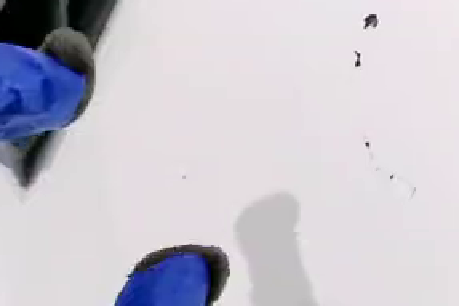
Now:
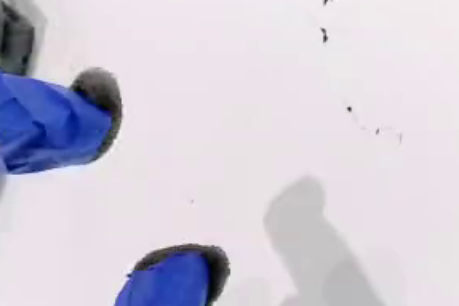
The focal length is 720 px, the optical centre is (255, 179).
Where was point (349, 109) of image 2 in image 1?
[367, 145]
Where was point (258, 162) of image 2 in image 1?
[259, 159]
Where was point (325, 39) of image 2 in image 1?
[357, 64]
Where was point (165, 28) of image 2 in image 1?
out of view
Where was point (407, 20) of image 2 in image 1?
[444, 71]
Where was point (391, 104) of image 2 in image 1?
[409, 149]
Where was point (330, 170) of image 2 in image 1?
[332, 192]
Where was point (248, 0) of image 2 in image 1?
out of view
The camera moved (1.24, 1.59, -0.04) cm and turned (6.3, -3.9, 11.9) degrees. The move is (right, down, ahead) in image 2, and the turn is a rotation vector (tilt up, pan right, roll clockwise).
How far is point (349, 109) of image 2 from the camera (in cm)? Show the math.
Match in image 1: (367, 145)
Lens distortion: small
With the camera's turn undone = (367, 145) rotated by (-6.3, 3.9, -11.9) degrees = (416, 196)
Parallax in y = 196 - 109 = 87 px
Pixels from centre = 196 - 179 = 17 px
Depth = (focal length · move down - pixels from centre · move ahead) / parallax = (720 · 1.59 - 17 · (-0.04)) / 87 = (1144.8 - (-0.68)) / 87 = 1145.48 / 87 = 13.2 cm
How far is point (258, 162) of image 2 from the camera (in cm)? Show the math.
Match in image 1: (259, 159)
Lens distortion: small
With the camera's turn undone = (259, 159) rotated by (-6.3, 3.9, -11.9) degrees = (312, 232)
Parallax in y = 232 - 162 = 70 px
Pixels from centre = 232 - 179 = 53 px
Depth = (focal length · move down - pixels from centre · move ahead) / parallax = (720 · 1.59 - 53 · (-0.04)) / 70 = (1144.8 - (-2.12)) / 70 = 1146.92 / 70 = 16.4 cm
